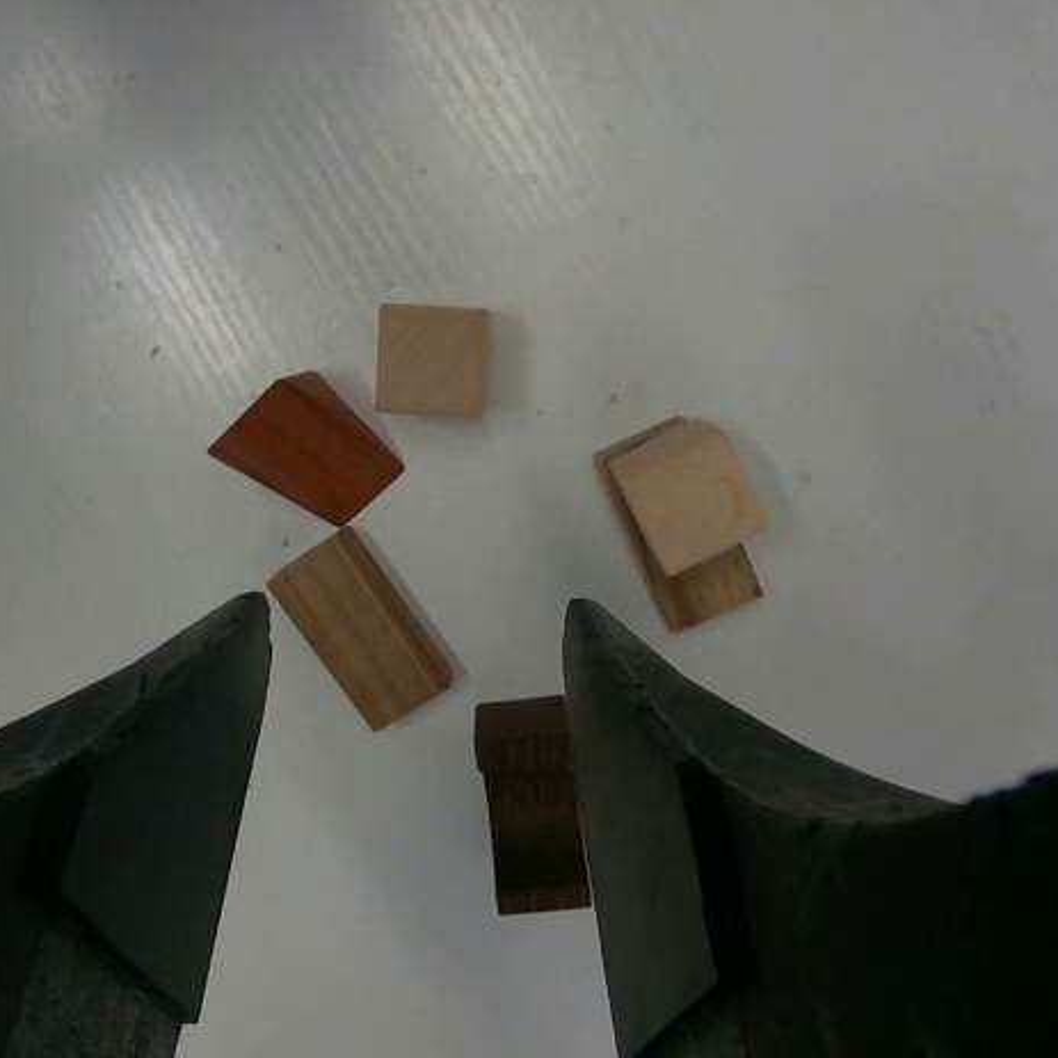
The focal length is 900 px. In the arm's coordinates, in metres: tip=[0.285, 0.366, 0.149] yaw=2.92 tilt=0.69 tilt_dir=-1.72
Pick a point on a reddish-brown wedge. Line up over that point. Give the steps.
Reddish-brown wedge: pixel (305, 446)
Spot straight below the gripper: (457, 484)
Error right in the picture ≈ -0.042 m
Error up in the picture ≈ 0.015 m
Picture right, in the arm's axes = (cos(yaw), sin(yaw)) = (cos(2.92), sin(2.92)) = (-0.976, 0.220)
Picture up, in the arm's axes = (-sin(yaw), cos(yaw)) = (-0.220, -0.976)
Move = error right · picture right + error up · picture up = -0.042 · (-0.976, 0.220) + 0.015 · (-0.220, -0.976) = (0.038, -0.024) m
Goal = tip + move = (0.285, 0.366) + (0.038, -0.024) = (0.323, 0.342) m
Distance to move = √(0.038² + (-0.024)²) = 0.045 m
Lined up to begin with (within 0.02 m)? 0.045 ≥ 0.02, so no
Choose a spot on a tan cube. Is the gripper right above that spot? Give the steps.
Tan cube: pixel (433, 357)
Spot straight below the gripper: (457, 484)
Error right in the picture ≈ -0.005 m
Error up in the picture ≈ 0.040 m
Picture right, in the arm's axes = (cos(yaw), sin(yaw)) = (cos(2.92), sin(2.92)) = (-0.976, 0.220)
Picture up, in the arm's axes = (-sin(yaw), cos(yaw)) = (-0.220, -0.976)
Move = error right · picture right + error up · picture up = -0.005 · (-0.976, 0.220) + 0.040 · (-0.220, -0.976) = (-0.004, -0.040) m
Goal = tip + move = (0.285, 0.366) + (-0.004, -0.040) = (0.281, 0.326) m
Distance to move = √((-0.004)² + (-0.040)²) = 0.040 m
Lined up (within 0.02 m)? 0.040 ≥ 0.02, so no
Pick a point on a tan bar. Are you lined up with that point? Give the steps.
Tan bar: pixel (359, 627)
Spot straight below the gripper: (457, 484)
Error right in the picture ≈ -0.029 m
Error up in the picture ≈ -0.042 m
Picture right, in the arm's axes = (cos(yaw), sin(yaw)) = (cos(2.92), sin(2.92)) = (-0.976, 0.220)
Picture up, in the arm's axes = (-sin(yaw), cos(yaw)) = (-0.220, -0.976)
Move = error right · picture right + error up · picture up = -0.029 · (-0.976, 0.220) + (-0.042) · (-0.220, -0.976) = (0.038, 0.035) m
Goal = tip + move = (0.285, 0.366) + (0.038, 0.035) = (0.323, 0.401) m
Distance to move = √(0.038² + 0.035²) = 0.052 m
Lined up (within 0.02 m)? 0.052 ≥ 0.02, so no
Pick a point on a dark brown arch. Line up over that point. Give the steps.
Dark brown arch: pixel (533, 830)
Spot straight below the gripper: (457, 484)
Error right in the picture ≈ 0.026 m
Error up in the picture ≈ -0.111 m
Picture right, in the arm's axes = (cos(yaw), sin(yaw)) = (cos(2.92), sin(2.92)) = (-0.976, 0.220)
Picture up, in the arm's axes = (-sin(yaw), cos(yaw)) = (-0.220, -0.976)
Move = error right · picture right + error up · picture up = 0.026 · (-0.976, 0.220) + (-0.111) · (-0.220, -0.976) = (-0.001, 0.114) m
Goal = tip + move = (0.285, 0.366) + (-0.001, 0.114) = (0.284, 0.480) m
Distance to move = √((-0.001)² + 0.114²) = 0.114 m
Lined up to begin with (within 0.02 m)? 0.114 ≥ 0.02, so no
